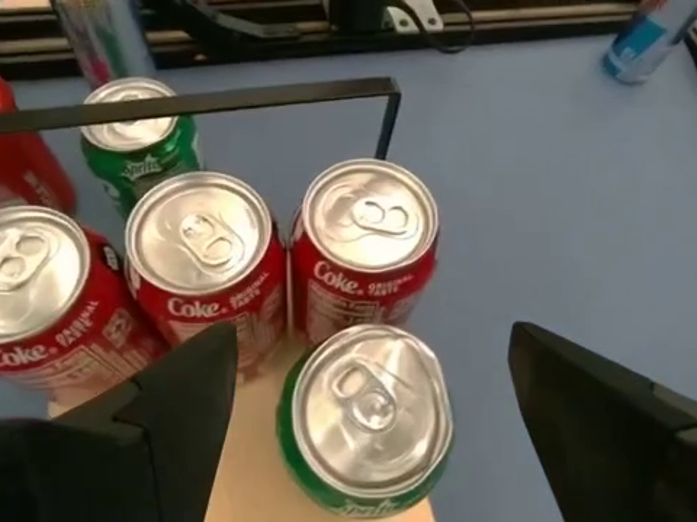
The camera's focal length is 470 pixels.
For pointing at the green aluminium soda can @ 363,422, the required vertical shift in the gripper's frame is down.
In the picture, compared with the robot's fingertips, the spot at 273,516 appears lower.
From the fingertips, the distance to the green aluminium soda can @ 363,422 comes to 5 centimetres.
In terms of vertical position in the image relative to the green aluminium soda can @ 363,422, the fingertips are further up.
